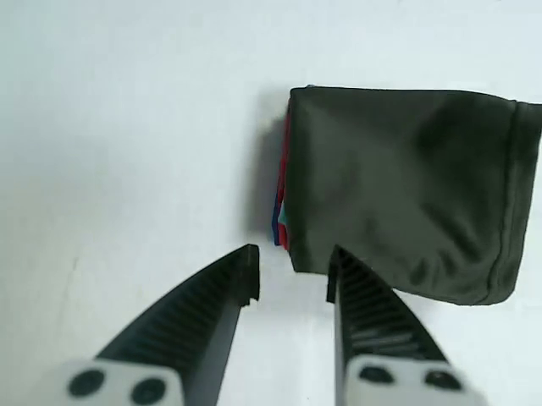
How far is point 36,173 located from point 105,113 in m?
0.075

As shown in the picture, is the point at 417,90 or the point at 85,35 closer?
the point at 417,90

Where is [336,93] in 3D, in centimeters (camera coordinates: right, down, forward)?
(5.2, -7.7, 28.5)

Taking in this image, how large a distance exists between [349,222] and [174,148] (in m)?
0.167

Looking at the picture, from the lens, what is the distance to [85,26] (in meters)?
0.347

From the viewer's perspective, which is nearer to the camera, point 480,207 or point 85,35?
point 480,207

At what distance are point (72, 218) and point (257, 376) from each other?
0.197 m

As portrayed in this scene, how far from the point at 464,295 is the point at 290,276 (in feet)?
0.421

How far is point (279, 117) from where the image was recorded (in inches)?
13.53

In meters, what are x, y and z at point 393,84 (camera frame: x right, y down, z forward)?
(0.117, -0.105, 0.355)

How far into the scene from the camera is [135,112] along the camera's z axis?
33.6 centimetres

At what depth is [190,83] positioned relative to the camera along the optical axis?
1.128ft

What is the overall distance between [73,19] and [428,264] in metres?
0.360

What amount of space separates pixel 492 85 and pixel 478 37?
0.050m

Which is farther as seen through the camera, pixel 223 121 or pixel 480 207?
pixel 223 121

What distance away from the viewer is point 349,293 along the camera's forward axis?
0.355 ft

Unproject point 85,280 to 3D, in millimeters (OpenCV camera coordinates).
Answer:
(-145, 66, 310)

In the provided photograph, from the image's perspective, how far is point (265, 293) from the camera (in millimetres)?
317

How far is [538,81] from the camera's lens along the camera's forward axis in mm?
365

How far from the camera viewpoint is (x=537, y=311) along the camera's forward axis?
328 millimetres

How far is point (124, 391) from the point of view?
0.071 metres
